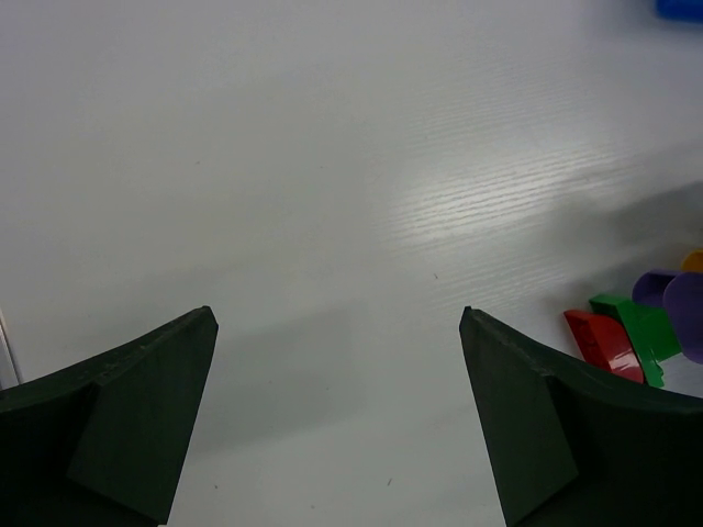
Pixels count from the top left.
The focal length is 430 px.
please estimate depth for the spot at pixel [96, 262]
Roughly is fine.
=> Approximately 30 cm.
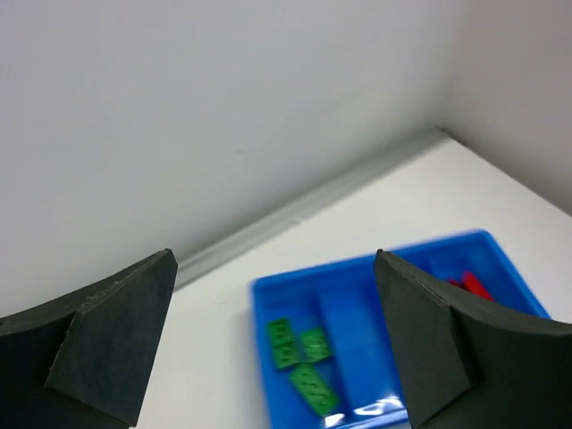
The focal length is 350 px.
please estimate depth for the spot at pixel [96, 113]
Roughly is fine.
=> Approximately 38 cm.
